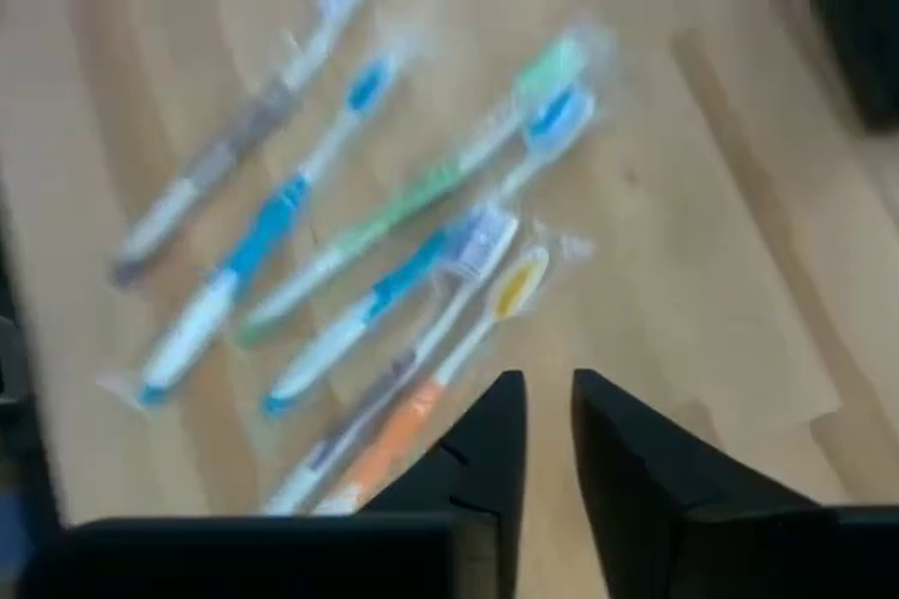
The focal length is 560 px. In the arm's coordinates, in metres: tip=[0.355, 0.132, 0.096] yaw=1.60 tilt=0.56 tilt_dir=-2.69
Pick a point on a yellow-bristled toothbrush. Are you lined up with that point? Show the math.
Yellow-bristled toothbrush: pixel (517, 284)
Where the gripper would land: (602, 391)
Gap right in the image ~ -0.032 m
Gap up in the image ~ 0.041 m
Image right, in the arm's axes = (cos(yaw), sin(yaw)) = (cos(1.60), sin(1.60)) = (-0.029, 1.000)
Image up, in the arm's axes = (-sin(yaw), cos(yaw)) = (-1.000, -0.029)
Move = gap right * image right + gap up * image up = -0.032 * (-0.029, 1.000) + 0.041 * (-1.000, -0.029) = (-0.040, -0.033) m
Target = tip + move = (0.355, 0.132) + (-0.040, -0.033) = (0.315, 0.099) m
Distance to move = sqrt((-0.040)**2 + (-0.033)**2) = 0.052 m
Lined up (within 0.02 m)? 0.052 >= 0.02, so no
